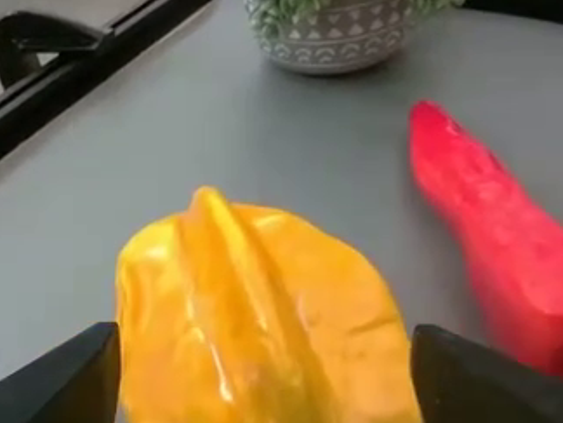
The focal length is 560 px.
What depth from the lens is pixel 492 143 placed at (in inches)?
9.83

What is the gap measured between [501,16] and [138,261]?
0.273 meters

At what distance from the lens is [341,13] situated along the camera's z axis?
0.846 ft

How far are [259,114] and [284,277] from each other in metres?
0.161

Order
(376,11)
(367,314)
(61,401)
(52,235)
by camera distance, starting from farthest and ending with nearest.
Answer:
(376,11)
(52,235)
(367,314)
(61,401)

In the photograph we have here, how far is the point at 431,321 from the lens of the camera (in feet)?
0.610

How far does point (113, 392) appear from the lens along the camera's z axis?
0.310 ft

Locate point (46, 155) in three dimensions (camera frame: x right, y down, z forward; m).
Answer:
(-0.118, -0.028, 0.274)

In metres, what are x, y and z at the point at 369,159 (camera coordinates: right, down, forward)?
(0.037, -0.022, 0.249)

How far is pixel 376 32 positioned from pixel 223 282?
0.601 feet

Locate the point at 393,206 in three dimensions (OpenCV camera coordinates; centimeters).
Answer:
(4.3, -0.2, 22.6)

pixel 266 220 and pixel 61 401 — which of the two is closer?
pixel 61 401

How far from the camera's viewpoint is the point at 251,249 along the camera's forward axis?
0.129 m

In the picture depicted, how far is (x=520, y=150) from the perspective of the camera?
24.4cm

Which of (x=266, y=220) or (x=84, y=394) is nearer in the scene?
(x=84, y=394)

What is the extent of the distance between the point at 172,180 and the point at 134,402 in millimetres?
143

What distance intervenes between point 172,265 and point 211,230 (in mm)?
12

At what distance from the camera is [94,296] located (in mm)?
203

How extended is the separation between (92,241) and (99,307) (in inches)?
1.42

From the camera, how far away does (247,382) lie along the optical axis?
0.110 meters

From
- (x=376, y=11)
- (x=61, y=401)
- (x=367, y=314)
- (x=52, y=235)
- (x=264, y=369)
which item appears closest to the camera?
(x=61, y=401)

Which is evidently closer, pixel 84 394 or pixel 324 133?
pixel 84 394

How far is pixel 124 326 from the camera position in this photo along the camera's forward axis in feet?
0.429
